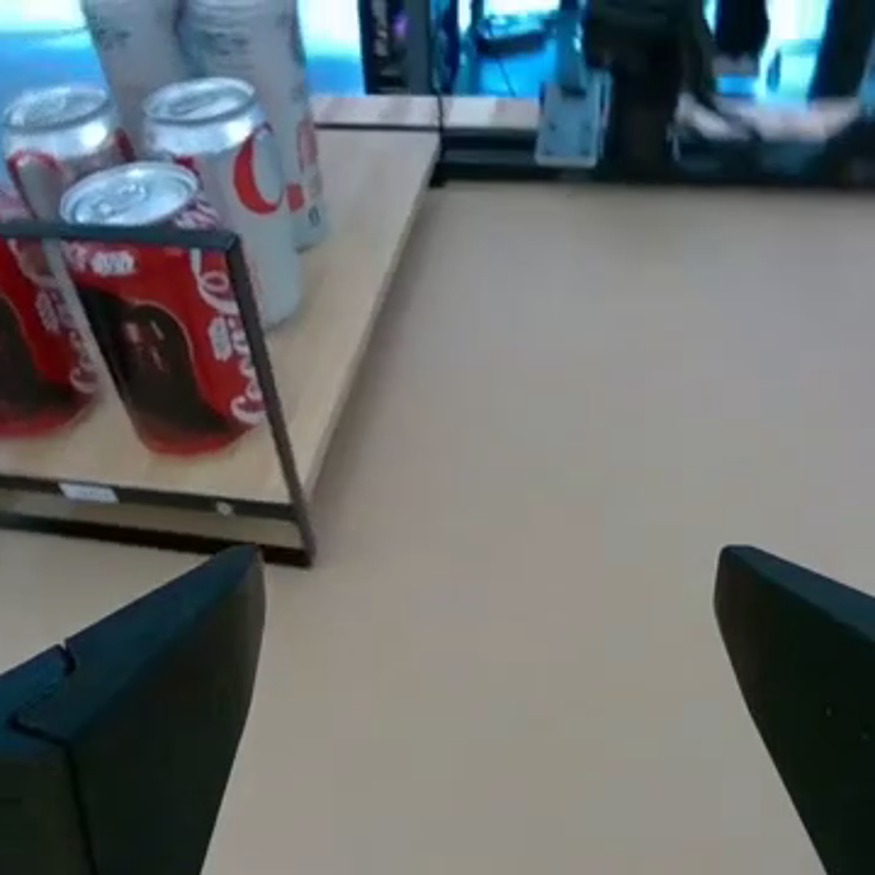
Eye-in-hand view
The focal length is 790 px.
Question: The gripper needs to line up with the red cans @ [156, 319]; what side-to-side move does that take? Measure in cm. Answer in JSON. Positive means left.
Answer: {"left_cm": 11.5}

Question: how far ahead along the gripper direction is the red cans @ [156, 319]
Measure in cm. Answer in JSON.
Answer: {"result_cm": 21.5}

